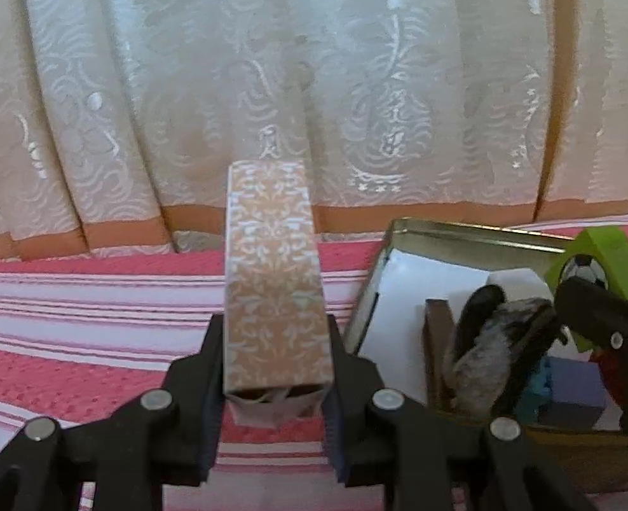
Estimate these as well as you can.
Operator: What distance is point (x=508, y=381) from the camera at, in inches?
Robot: About 5.6 inches.
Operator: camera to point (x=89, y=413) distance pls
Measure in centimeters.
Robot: About 19.3 centimeters.
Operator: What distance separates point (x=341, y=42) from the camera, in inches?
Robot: About 12.1 inches.
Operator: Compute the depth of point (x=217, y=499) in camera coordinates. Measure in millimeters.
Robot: About 156 millimeters.
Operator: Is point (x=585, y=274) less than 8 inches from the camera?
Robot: Yes.
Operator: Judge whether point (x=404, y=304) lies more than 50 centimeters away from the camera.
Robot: No.
